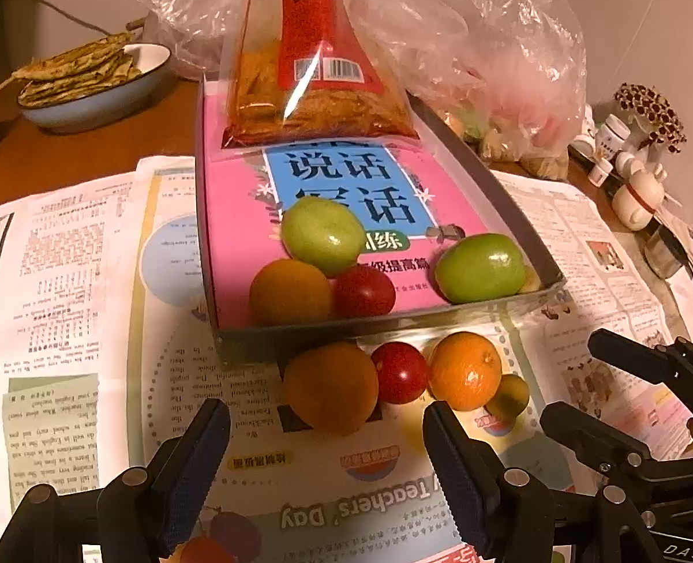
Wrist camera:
Q: depth of point (243, 99)
Measure in inches. A rough figure will do. Use a full sentence.
A: The camera is separated from point (243, 99) by 10 inches.
Q: Which lies at the greater depth: the newspaper located at (48, 322) or point (412, 151)? Use a full sentence.
A: Between the newspaper located at (48, 322) and point (412, 151), the more distant from the lens is point (412, 151).
Q: What's the 3D distance the newspaper located at (48, 322) to the tray located at (244, 348), in inches? A rough figure will do. Use a full sentence.
A: The actual distance between the newspaper located at (48, 322) and the tray located at (244, 348) is close to 5 inches.
Q: Measure point (218, 381) to point (412, 151), straight line. Measure in inches. A rough figure will do. Use a full sentence.
A: The 3D distance between point (218, 381) and point (412, 151) comes to 10 inches.
Q: Please tell me the depth of the tray located at (244, 348) as seen from the camera. Measure in inches. A rough figure will do. Use a full sentence.
A: The camera is separated from the tray located at (244, 348) by 6 inches.
